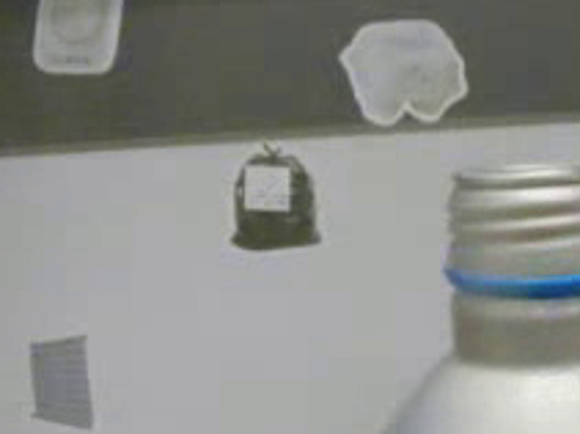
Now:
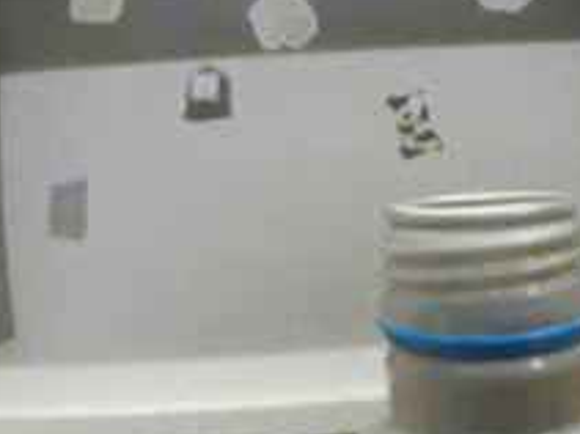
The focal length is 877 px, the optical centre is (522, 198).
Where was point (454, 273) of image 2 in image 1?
moved
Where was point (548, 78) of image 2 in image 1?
out of view
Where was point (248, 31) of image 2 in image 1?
[343, 90]
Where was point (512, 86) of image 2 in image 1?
out of view
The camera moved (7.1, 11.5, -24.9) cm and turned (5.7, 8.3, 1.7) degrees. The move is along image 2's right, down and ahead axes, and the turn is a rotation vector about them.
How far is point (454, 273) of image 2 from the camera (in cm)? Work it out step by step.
Match in image 1: it moved, so can't triangulate
Depth by eye ~ 9.8 cm
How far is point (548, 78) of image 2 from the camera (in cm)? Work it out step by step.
Match in image 1: out of view, so can't triangulate
Depth by eye ~ 61.3 cm
